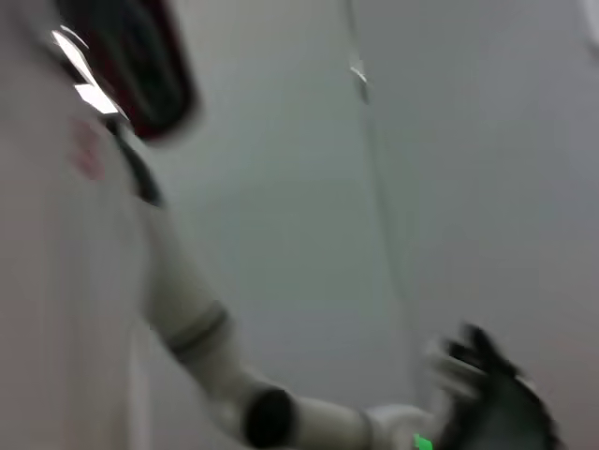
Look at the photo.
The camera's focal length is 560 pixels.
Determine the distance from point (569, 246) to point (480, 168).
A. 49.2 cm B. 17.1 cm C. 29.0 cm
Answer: B. 17.1 cm
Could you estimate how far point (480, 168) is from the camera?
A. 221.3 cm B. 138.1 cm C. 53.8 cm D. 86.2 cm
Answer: D. 86.2 cm
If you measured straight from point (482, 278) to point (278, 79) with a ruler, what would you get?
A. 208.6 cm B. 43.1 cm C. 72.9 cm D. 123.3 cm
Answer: B. 43.1 cm
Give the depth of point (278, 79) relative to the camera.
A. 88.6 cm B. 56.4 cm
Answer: A. 88.6 cm
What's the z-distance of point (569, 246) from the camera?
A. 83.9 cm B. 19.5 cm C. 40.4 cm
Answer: A. 83.9 cm
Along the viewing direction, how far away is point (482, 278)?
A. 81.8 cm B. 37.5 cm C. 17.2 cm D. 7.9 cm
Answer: A. 81.8 cm
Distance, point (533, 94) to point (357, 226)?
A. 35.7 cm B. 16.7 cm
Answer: A. 35.7 cm
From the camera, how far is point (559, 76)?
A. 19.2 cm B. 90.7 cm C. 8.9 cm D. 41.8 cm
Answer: B. 90.7 cm
